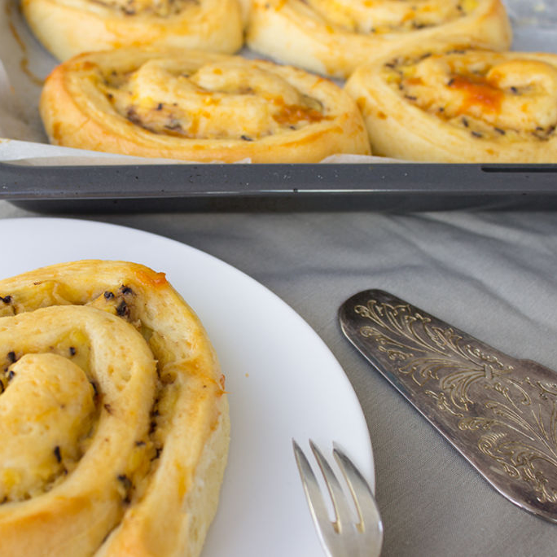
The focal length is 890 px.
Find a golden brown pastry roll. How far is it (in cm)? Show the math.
Pixel: (197, 108)
Edges: (42, 96), (362, 124)
Size in pixels = sqrt((362 - 42)^2 + (124 - 96)^2) = 321 px
Actual size ≈ 11.0 cm
Depth = focal length * actual size / size in pixels = 890 * 11.0 / 321 = 30.5 cm
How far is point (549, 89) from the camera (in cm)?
32.3
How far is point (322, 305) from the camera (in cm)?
27.2
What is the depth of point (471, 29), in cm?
36.5
